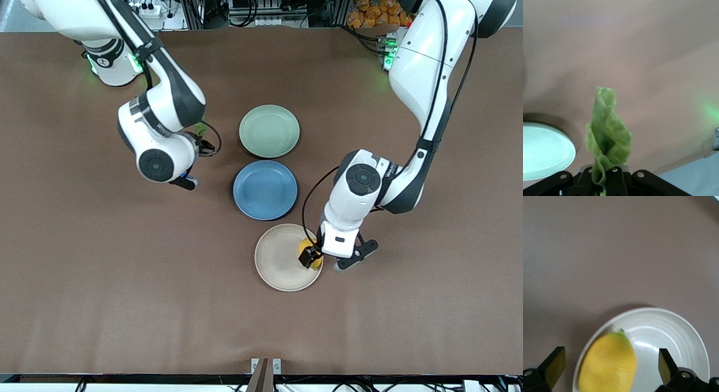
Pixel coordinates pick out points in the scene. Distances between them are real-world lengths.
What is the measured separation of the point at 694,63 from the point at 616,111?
0.176 metres

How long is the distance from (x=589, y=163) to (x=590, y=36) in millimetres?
348

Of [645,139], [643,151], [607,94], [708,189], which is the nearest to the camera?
[607,94]

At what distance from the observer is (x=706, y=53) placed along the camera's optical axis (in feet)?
0.942

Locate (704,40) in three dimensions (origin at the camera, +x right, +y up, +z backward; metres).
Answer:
(0.141, 0.096, -0.269)

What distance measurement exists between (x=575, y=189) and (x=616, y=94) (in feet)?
0.710

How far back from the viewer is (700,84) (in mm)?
334

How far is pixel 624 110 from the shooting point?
1.077 ft

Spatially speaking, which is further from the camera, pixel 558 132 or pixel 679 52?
pixel 558 132

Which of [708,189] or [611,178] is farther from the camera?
[708,189]

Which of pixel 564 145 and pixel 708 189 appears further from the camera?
pixel 708 189

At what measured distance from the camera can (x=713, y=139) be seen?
0.529m

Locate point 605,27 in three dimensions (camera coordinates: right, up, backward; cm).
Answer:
(-2.2, 9.7, -21.5)

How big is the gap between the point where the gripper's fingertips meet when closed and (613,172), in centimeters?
5.2

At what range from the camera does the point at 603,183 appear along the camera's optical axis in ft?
0.346

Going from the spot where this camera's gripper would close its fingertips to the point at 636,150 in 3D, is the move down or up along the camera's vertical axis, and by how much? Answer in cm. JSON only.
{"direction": "down", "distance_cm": 9.1}

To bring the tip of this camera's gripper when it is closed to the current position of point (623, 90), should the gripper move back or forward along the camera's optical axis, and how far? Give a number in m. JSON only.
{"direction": "forward", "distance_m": 0.130}

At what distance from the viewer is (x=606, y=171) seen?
0.116 metres

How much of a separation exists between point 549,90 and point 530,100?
0.121 feet

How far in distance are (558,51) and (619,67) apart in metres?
0.097

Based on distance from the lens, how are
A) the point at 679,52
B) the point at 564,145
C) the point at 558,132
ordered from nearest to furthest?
the point at 679,52
the point at 558,132
the point at 564,145

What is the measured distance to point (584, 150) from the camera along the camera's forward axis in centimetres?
38.9

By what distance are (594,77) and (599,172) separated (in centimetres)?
17.4

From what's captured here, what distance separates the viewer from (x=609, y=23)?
0.213 meters

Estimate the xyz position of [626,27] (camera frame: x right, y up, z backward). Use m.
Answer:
(0.008, 0.099, -0.223)

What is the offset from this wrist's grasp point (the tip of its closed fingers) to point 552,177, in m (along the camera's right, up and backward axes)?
(-0.033, 0.006, 0.056)

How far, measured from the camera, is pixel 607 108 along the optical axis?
133mm
